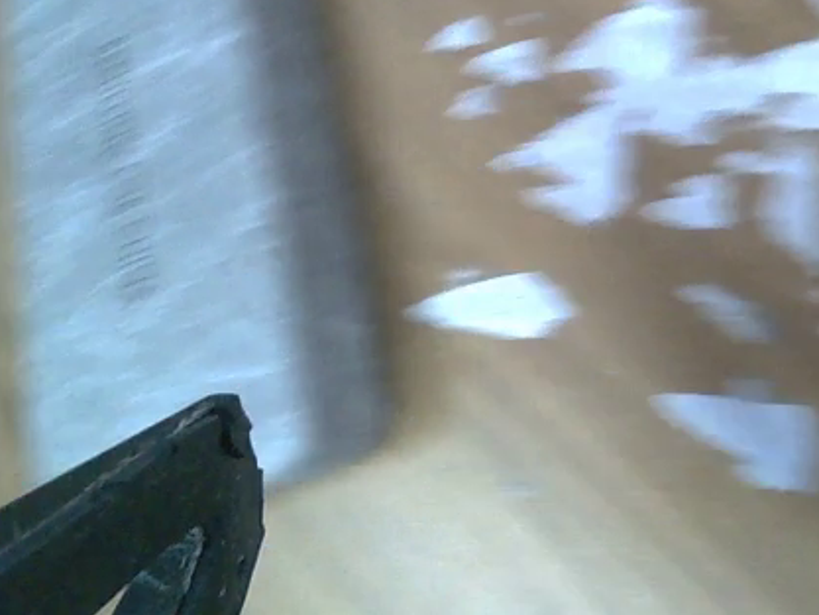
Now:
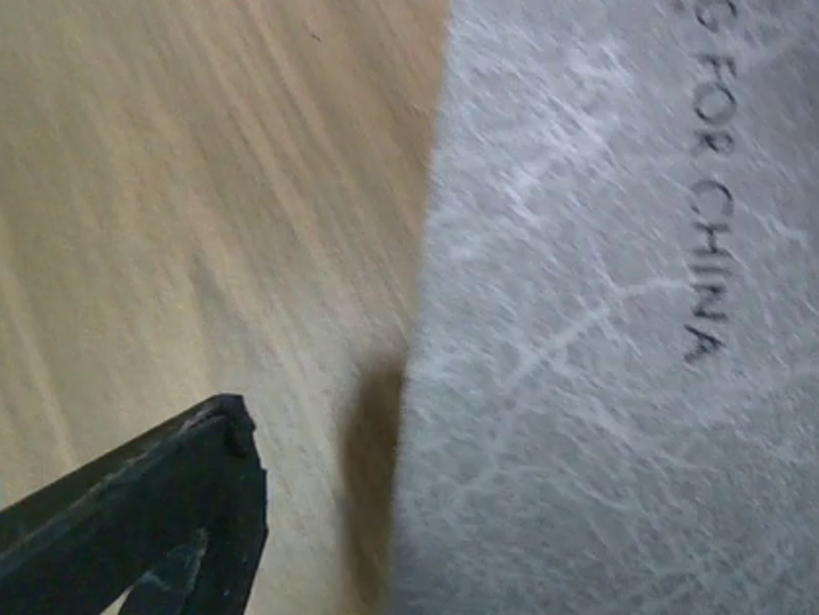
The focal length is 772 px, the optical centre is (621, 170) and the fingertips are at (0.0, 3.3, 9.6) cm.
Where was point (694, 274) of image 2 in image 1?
[127, 266]
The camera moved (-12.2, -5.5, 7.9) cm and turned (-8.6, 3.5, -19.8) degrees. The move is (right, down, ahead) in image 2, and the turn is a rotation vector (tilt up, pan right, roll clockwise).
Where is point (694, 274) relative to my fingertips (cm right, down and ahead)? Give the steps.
In image 1: (127, 266)
Lens distortion: small
Corrected for the turn = (127, 266) rotated by (8.6, -3.5, 19.8) degrees = (70, -37)
Shift in x = 70 - 694 = -624 px
Pixels from centre = 70 - 621 = -551 px
Depth = (focal length · move right - pixels from centre · move ahead) / shift = (772 · (-12.2) - (-551) · 7.9) / (-624) = (-9418.4 - (-4352.9)) / (-624) = -5065.5 / (-624) = 8.1 cm
Right of the camera = (x - centre x) · depth / focal length = (694 - 621) · 8.1 / 772 = 0.8 cm
Down from the camera = (y - centre y) · depth / focal length = (274 - 170) · 8.1 / 772 = 1.1 cm
From the fingertips = (right, down, depth) - fingertips = (0.8, 1.1, 8.1) - (0.0, 3.3, 9.6) = (0.8, -2.2, -1.5) cm
If I closed now, would that point be between the fingertips? no
